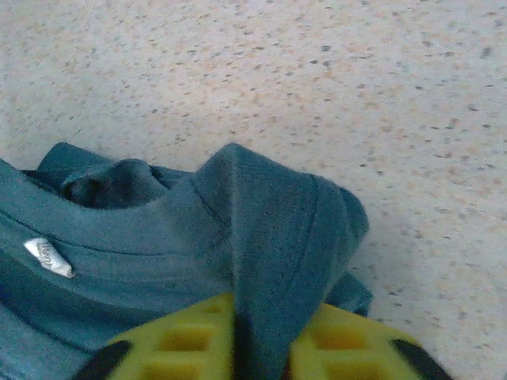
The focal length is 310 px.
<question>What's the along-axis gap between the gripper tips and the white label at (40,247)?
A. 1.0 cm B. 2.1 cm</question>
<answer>B</answer>
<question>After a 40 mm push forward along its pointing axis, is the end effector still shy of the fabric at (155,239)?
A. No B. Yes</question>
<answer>A</answer>
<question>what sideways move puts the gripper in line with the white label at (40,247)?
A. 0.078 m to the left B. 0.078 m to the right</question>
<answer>A</answer>
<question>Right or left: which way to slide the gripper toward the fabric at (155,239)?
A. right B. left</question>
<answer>B</answer>
